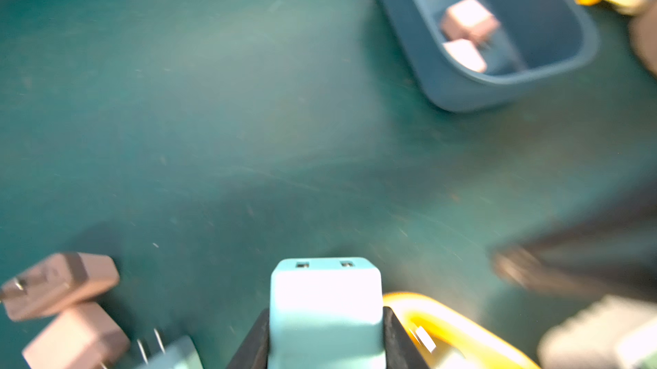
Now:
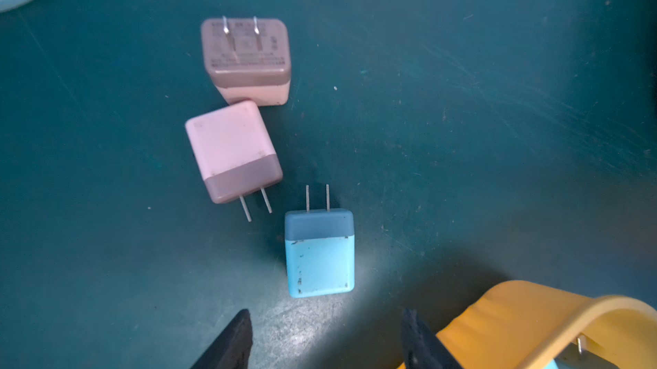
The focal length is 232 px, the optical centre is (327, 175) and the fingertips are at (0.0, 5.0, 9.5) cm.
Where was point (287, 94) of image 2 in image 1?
[112, 277]
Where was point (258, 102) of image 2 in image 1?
[80, 302]
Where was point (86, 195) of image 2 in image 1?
out of view
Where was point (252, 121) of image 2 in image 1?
[71, 325]
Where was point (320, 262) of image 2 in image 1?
out of view
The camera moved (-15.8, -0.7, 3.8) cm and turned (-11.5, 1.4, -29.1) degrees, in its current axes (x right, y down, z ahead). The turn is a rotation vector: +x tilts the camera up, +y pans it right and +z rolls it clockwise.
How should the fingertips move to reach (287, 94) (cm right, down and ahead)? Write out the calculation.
In image 1: (112, 277)
Lens distortion: small
Without the rotation = (112, 277) rotated by (11.5, -1.4, 29.1) degrees = (94, 113)
Disparity in x = 94 - 287 = -193 px
Pixels from centre = 94 - 327 = -233 px
Depth = (focal length * move right - pixels from centre * move ahead) / disparity = (232 * (-15.8) - (-233) * 3.8) / (-193) = (-3665.6 - (-885.4)) / (-193) = -2780.2 / (-193) = 14.4 cm
Right of the camera ~ -2.5 cm
Down from the camera ~ -4.7 cm
Offset = (right, down, depth) - fingertips = (-2.5, -4.7, 14.4) - (0.0, 5.0, 9.5) = (-2.5, -9.7, 4.9) cm
Between the fingers? no
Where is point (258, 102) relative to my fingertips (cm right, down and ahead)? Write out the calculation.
In image 1: (80, 302)
Lens distortion: small
Without the rotation = (80, 302) rotated by (11.5, -1.4, 29.1) degrees = (57, 119)
Disparity in x = 57 - 258 = -201 px
Pixels from centre = 57 - 327 = -270 px
Depth = (focal length * move right - pixels from centre * move ahead) / disparity = (232 * (-15.8) - (-270) * 3.8) / (-201) = (-3665.6 - (-1026)) / (-201) = -2639.6 / (-201) = 13.1 cm
Right of the camera ~ -3.9 cm
Down from the camera ~ -3.9 cm
Offset = (right, down, depth) - fingertips = (-3.9, -3.9, 13.1) - (0.0, 5.0, 9.5) = (-3.9, -8.9, 3.6) cm
Between the fingers? no
